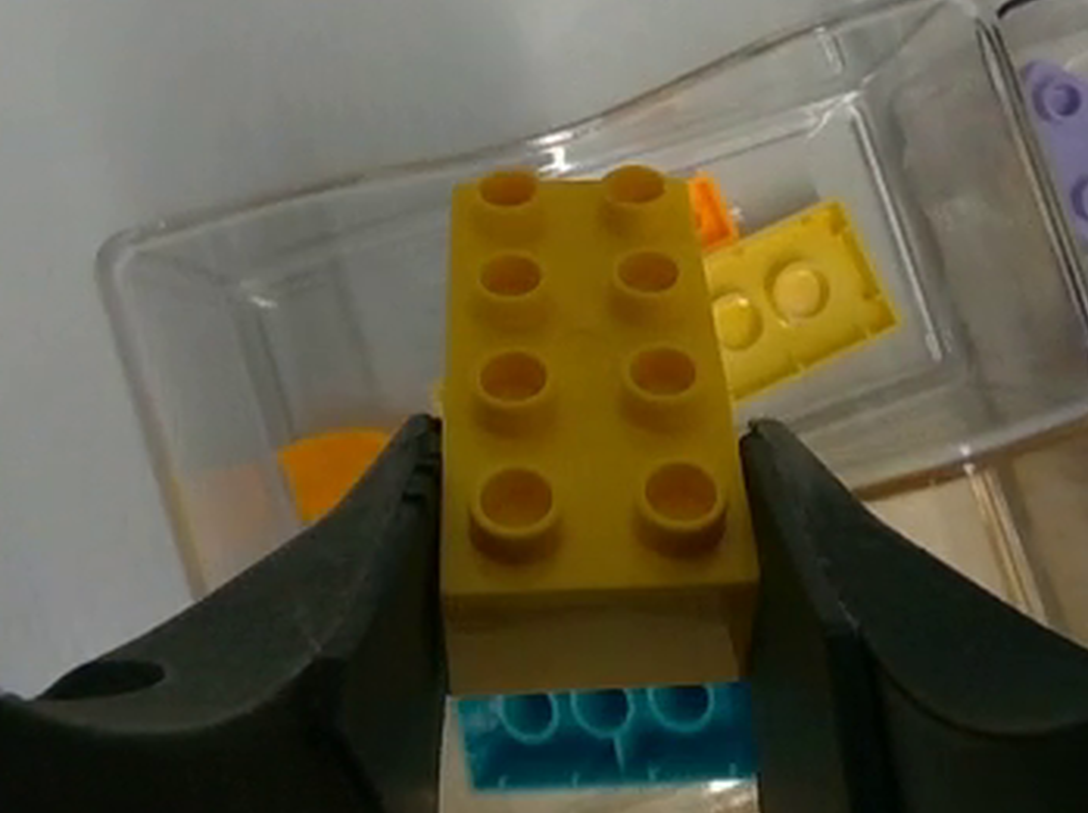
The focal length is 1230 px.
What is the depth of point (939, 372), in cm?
27.3
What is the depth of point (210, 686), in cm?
7.2
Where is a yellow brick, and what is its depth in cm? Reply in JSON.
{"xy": [596, 531], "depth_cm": 12.3}
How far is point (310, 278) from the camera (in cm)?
26.5
